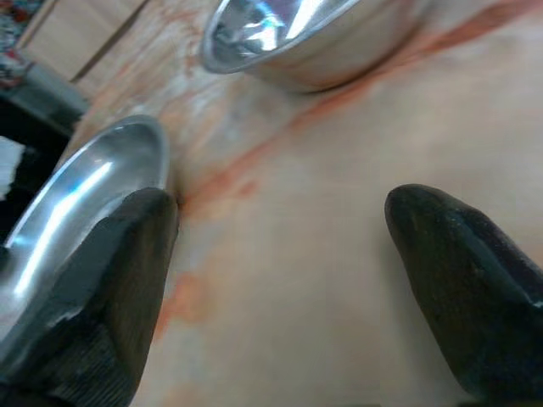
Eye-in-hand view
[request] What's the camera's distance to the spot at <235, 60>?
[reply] 0.204 m
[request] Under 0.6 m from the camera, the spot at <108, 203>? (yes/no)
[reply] yes
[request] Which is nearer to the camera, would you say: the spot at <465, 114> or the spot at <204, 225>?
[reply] the spot at <465, 114>
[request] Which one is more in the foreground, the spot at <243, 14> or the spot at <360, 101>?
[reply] the spot at <360, 101>
